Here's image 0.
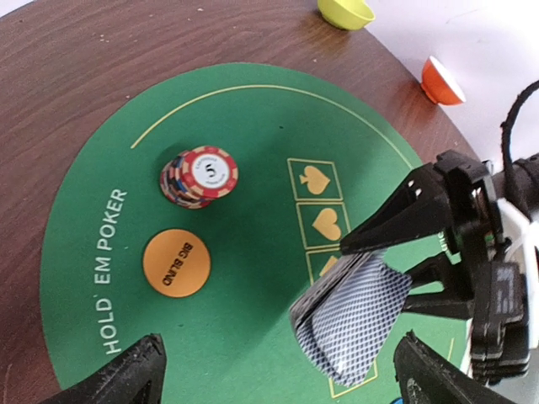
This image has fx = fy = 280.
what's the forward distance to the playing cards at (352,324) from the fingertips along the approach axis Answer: It's 0.046 m.
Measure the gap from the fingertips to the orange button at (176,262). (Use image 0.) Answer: Distance is 0.122 m.
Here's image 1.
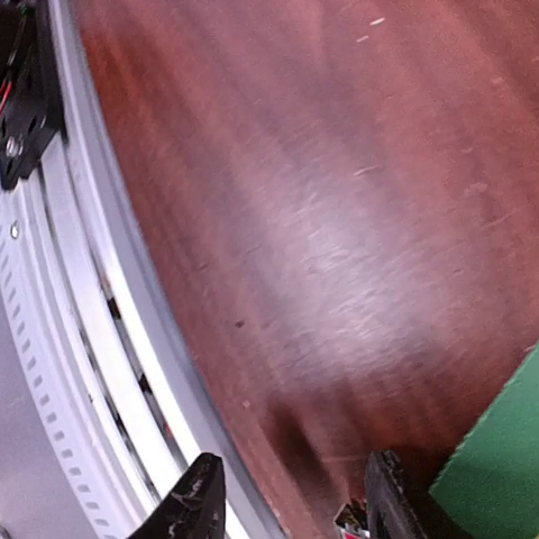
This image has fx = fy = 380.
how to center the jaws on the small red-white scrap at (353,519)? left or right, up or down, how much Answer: 0.018 m to the right and 0.022 m down to line up with the small red-white scrap at (353,519).
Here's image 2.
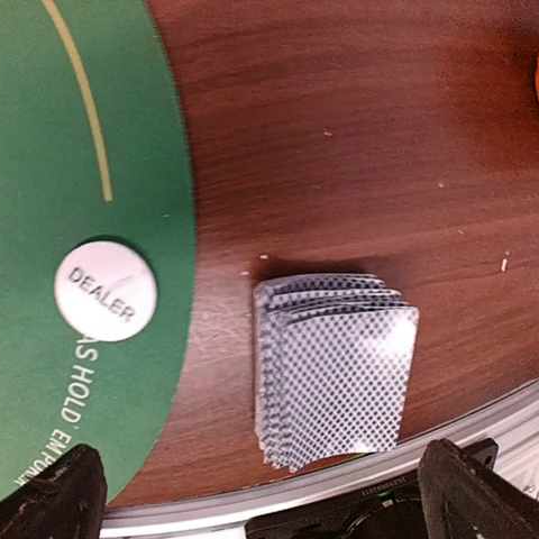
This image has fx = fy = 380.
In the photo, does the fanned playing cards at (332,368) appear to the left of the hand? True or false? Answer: False.
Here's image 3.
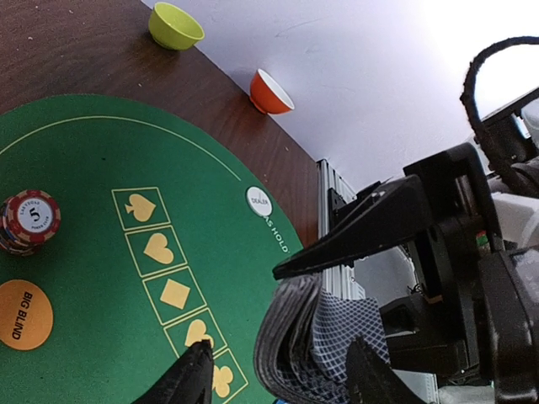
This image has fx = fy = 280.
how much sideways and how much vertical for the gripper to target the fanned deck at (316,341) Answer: Roughly 0.012 m to the right and 0.009 m up.
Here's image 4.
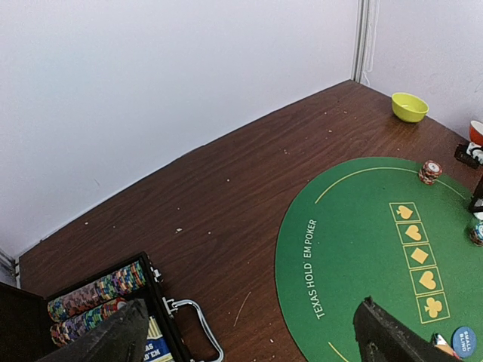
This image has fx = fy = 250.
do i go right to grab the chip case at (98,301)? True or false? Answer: False.
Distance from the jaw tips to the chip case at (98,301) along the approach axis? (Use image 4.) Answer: Approximately 0.136 m.
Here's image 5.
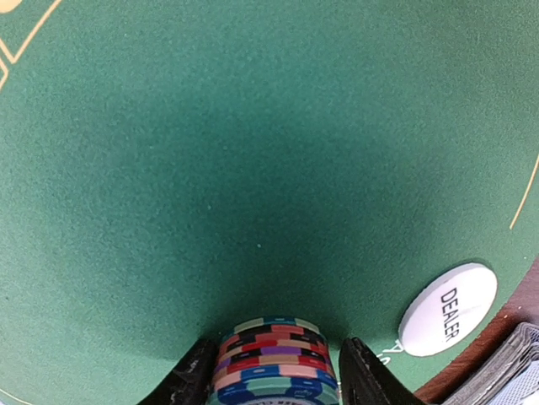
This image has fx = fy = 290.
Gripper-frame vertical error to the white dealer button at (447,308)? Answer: The white dealer button at (447,308) is 0.013 m up.
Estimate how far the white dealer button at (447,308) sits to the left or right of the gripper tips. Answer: About 0.065 m to the right, I think.
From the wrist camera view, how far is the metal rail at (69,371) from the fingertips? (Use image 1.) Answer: About 0.123 m from the metal rail at (69,371).
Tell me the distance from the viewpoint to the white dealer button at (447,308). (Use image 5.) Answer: 0.091 m or so.
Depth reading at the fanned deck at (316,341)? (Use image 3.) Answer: The fanned deck at (316,341) sits about 0.089 m away.
